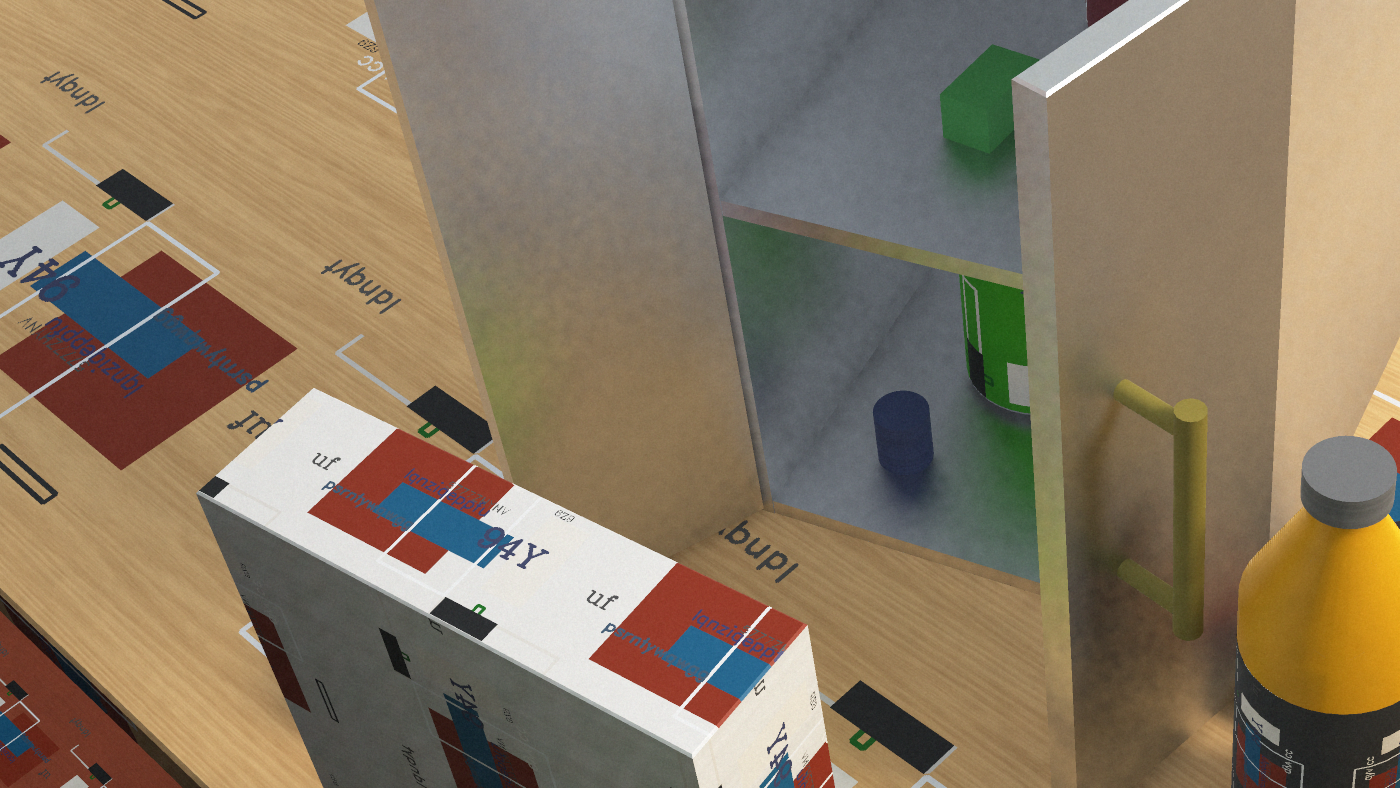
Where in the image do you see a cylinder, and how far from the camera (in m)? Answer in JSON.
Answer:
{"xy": [903, 432], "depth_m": 1.028}

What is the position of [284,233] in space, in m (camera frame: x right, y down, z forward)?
(-0.233, -0.090, 1.259)

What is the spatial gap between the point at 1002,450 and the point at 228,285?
0.448 meters

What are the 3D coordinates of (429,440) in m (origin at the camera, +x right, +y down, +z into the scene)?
(-0.135, 0.023, 1.122)

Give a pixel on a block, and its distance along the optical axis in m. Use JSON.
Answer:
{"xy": [983, 99], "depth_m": 0.910}

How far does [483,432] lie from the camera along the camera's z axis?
3.675 feet

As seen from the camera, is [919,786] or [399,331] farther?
[399,331]

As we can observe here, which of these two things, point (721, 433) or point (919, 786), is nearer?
point (919, 786)

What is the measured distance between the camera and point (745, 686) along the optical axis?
0.630 m

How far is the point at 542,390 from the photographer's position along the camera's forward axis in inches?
36.96

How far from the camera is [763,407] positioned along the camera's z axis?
3.319 feet

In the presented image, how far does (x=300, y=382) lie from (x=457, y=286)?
0.306m

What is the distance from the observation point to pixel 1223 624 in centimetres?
89.5

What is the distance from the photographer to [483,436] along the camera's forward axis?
1118 mm

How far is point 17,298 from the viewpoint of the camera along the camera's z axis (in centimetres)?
125.1

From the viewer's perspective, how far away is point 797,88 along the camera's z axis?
0.960 meters

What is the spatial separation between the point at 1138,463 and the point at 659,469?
27.5 cm

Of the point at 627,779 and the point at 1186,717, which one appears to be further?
the point at 1186,717

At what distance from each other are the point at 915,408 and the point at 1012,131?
160mm
